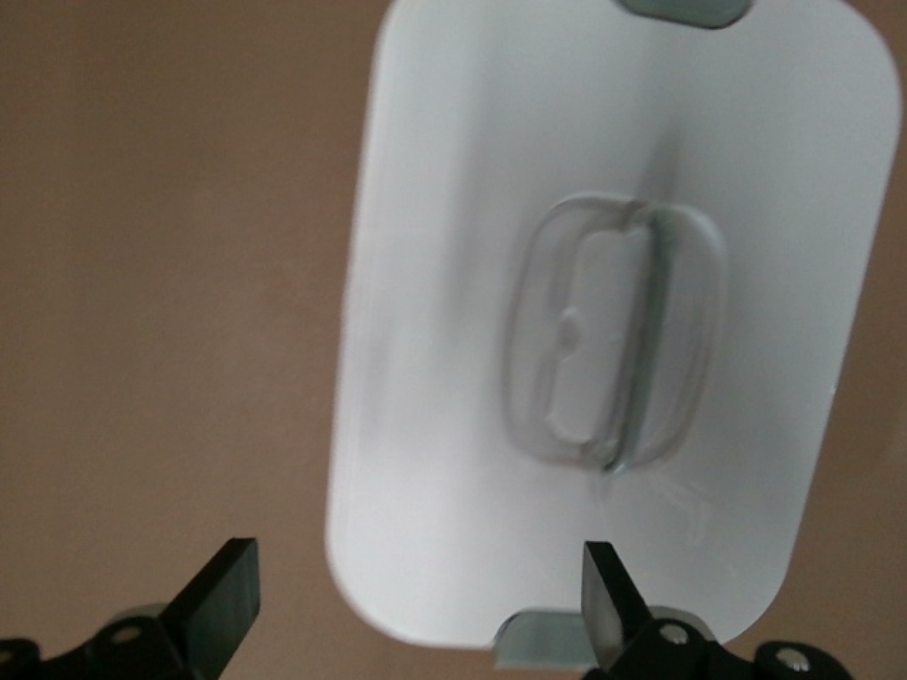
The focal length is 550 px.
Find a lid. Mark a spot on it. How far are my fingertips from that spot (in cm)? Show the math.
Where the fingertips would meet: at (423, 553), depth ≈ 16.4 cm
Lid: at (454, 353), depth ≈ 24.3 cm
Ahead = object depth - fingertip depth = 24.3 - 16.4 = 7.9 cm
Right of the fingertips ≈ 0.9 cm
Down from the fingertips ≈ -5.9 cm
Straight-line distance = √(ahead² + right² + down²) = √(7.9² + 0.9² + (-5.9)²) = 9.9 cm
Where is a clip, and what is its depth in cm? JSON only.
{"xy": [546, 639], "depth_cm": 26.8}
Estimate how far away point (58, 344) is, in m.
0.354
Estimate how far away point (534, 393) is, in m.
0.254
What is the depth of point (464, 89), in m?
0.220
